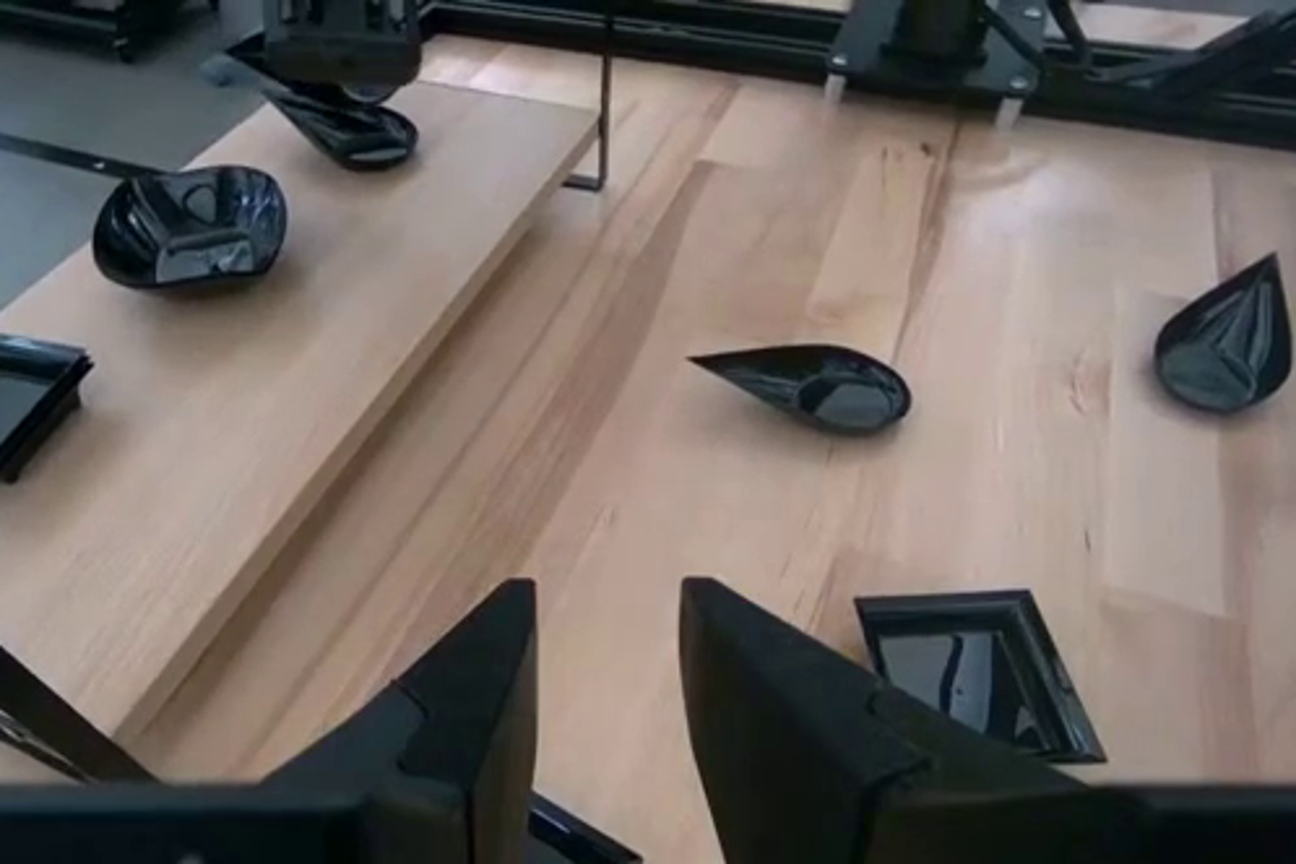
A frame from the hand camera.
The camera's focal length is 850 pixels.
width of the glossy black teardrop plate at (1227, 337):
0.06 m
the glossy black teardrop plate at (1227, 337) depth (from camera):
0.37 m
